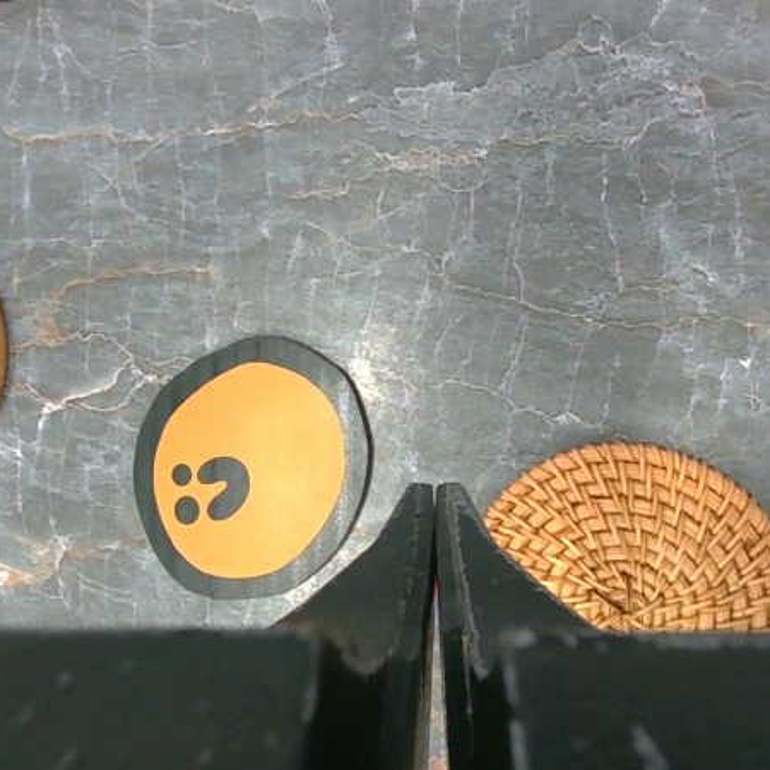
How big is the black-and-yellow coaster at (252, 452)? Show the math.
Actual span ≈ 8.7 cm
Opposite edges: (251, 337), (251, 596)
Apparent span = 596 - 337 = 259 px
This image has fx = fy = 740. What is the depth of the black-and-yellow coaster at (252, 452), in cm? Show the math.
Distance from the camera = focal length * actual span / apparent span = 740 * 8.7 / 259 = 24.9 cm
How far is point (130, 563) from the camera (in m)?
0.260
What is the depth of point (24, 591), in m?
0.269
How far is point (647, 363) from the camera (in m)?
0.223
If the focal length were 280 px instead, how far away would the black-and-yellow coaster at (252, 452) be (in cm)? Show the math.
Distance from the camera = focal length * actual span / apparent span = 280 * 8.7 / 259 = 9.4 cm
